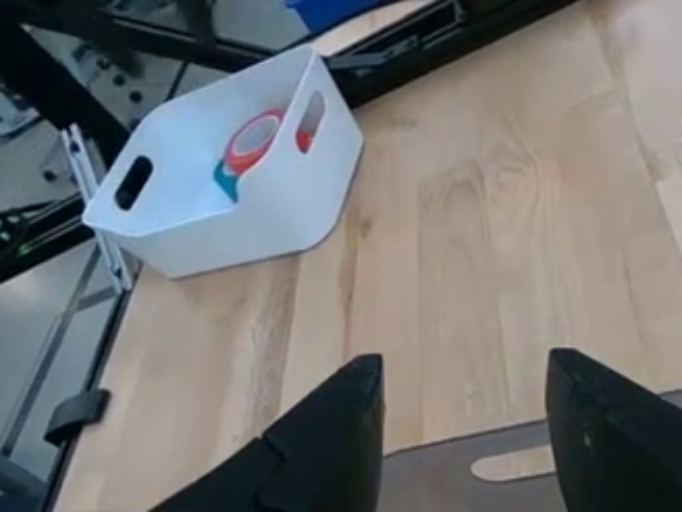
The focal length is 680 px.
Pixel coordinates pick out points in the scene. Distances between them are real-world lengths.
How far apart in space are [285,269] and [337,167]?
0.272ft

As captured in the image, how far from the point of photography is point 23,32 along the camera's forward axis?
55.9 cm

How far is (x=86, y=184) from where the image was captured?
1.993ft

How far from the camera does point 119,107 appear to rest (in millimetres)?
605

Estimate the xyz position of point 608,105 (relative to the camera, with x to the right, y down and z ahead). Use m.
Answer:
(0.164, -0.092, 0.402)

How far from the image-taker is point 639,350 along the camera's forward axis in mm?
289

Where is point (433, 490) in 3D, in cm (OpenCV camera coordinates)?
(3.3, 8.2, 23.3)

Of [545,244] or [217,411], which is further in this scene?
[217,411]

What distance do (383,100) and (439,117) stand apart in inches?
3.03

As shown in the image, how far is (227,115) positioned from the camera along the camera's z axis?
0.56m

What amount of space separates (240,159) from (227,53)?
0.09 metres

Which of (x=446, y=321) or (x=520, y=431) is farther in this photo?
(x=446, y=321)

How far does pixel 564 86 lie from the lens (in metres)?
0.44

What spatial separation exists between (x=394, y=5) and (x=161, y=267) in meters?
0.34

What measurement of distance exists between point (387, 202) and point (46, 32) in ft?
1.04

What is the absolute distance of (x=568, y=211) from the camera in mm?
364

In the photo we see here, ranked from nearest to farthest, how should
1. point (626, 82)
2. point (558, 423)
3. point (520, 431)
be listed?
point (558, 423) → point (520, 431) → point (626, 82)

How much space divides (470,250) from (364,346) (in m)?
0.08

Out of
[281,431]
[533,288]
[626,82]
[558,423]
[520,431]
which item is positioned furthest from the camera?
[626,82]

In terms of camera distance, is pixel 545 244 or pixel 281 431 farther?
pixel 545 244

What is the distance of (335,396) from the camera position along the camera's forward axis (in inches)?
3.40

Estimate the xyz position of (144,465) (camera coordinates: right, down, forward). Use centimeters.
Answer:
(-12.3, 13.2, 43.7)

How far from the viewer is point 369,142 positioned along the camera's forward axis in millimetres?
530
